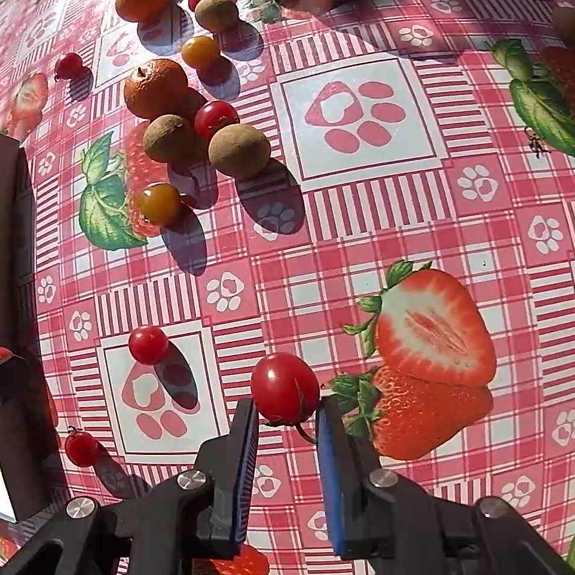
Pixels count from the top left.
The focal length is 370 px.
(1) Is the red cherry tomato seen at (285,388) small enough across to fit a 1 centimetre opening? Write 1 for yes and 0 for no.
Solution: 0
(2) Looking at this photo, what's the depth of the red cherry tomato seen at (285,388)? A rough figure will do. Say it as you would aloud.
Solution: eleven centimetres
